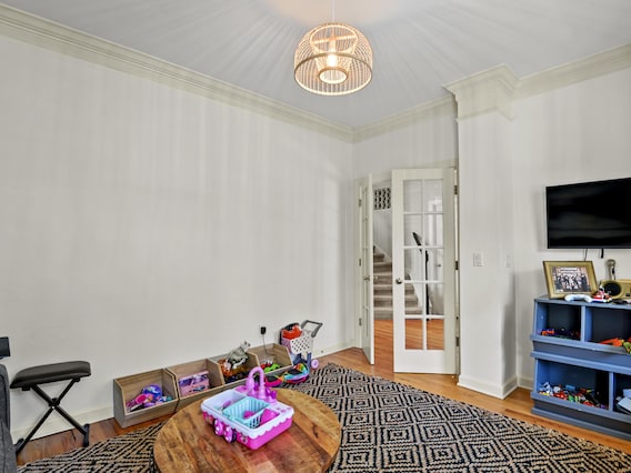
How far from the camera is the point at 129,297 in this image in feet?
8.98

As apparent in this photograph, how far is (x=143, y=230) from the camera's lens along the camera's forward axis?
9.31 ft

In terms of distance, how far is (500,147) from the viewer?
3144mm

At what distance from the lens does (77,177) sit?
8.29ft

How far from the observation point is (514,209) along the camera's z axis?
10.7 ft

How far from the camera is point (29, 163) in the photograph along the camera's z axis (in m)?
2.34

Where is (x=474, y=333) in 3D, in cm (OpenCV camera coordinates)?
(142, 87, 322)

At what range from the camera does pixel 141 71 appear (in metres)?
2.86

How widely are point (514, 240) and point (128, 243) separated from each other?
329cm

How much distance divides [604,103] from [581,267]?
1.30 meters

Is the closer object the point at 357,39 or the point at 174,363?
the point at 357,39

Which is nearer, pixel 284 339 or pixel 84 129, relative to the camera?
pixel 84 129

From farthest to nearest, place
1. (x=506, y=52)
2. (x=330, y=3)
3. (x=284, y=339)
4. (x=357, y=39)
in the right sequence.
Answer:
(x=284, y=339) → (x=506, y=52) → (x=330, y=3) → (x=357, y=39)

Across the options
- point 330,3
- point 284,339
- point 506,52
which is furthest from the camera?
point 284,339

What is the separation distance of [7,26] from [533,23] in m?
3.50

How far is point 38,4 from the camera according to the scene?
87.9 inches

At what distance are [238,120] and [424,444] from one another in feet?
10.1

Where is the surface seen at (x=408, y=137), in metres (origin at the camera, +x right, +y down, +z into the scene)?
(1.04, -1.11, 4.03)

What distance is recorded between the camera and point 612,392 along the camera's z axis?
2.40m

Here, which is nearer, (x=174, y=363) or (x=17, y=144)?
(x=17, y=144)

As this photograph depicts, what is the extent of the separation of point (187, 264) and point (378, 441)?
79.0 inches

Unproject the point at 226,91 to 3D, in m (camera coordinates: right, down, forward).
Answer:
(-0.85, -1.37, 3.36)

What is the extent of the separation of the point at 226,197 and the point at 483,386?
2.85m
